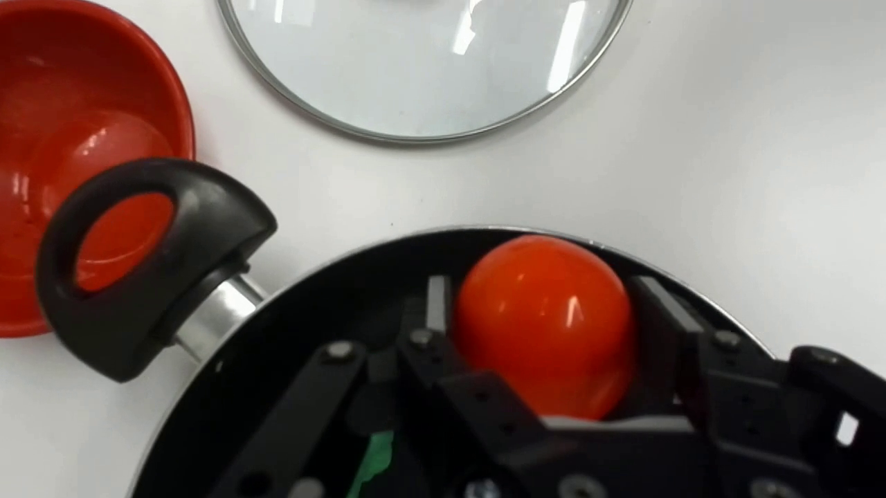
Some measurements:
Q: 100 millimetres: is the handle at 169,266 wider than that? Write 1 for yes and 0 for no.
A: 0
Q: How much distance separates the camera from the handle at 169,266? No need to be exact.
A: 18 centimetres
